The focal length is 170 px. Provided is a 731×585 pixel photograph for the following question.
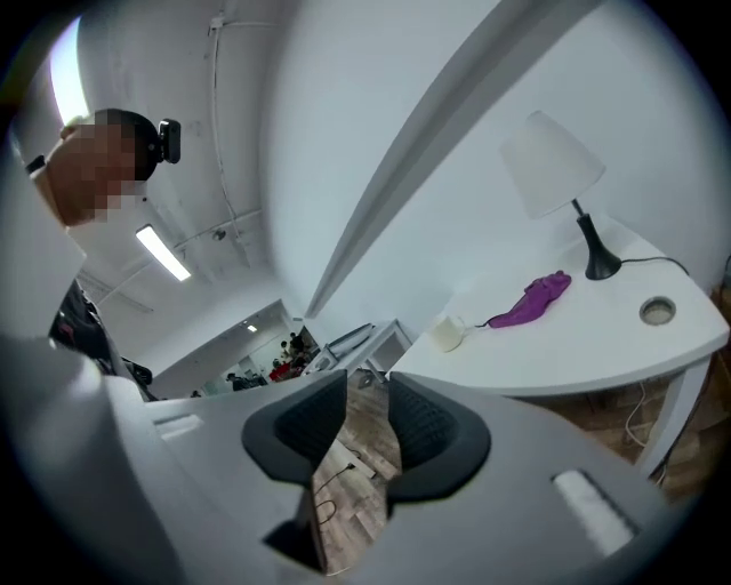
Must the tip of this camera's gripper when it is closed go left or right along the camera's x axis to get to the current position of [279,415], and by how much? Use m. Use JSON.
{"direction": "left", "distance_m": 0.028}

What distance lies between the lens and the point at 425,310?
112.2 centimetres

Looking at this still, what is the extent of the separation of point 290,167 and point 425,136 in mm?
1140

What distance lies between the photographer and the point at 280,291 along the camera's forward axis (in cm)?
349.6

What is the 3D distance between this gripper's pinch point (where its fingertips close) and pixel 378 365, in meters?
2.244

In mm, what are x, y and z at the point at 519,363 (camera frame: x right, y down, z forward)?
(287, 145, 250)

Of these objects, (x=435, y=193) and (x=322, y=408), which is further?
(x=435, y=193)

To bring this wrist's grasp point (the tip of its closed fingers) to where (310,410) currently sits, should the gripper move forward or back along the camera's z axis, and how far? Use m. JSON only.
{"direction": "back", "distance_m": 0.037}

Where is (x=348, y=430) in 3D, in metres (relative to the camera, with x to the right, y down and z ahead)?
(-0.207, 1.511, 1.515)

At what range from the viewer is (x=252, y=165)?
63.32 inches

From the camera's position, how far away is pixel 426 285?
40.14 inches

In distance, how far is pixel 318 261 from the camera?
5.236 ft

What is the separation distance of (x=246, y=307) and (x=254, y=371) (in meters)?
1.943

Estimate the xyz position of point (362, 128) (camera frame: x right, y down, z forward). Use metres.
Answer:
(-0.027, -0.732, 0.623)

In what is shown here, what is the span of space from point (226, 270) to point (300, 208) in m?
2.962

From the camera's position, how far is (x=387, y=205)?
36.93 inches

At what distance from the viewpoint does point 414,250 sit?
96.4 cm

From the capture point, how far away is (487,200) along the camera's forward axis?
56.5 cm

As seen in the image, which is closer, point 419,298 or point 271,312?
point 419,298

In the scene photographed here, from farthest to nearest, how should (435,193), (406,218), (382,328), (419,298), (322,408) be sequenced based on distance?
1. (382,328)
2. (419,298)
3. (406,218)
4. (435,193)
5. (322,408)

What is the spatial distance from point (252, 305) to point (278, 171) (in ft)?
9.104

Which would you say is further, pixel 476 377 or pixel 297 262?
pixel 297 262

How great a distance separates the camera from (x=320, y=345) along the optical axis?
3.590 meters

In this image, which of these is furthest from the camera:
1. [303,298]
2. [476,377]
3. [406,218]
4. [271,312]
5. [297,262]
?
[271,312]

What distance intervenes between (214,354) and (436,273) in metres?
5.138

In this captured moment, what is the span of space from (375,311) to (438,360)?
1137mm

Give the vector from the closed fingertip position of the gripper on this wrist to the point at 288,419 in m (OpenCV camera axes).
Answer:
(-0.026, 0.001, -0.050)
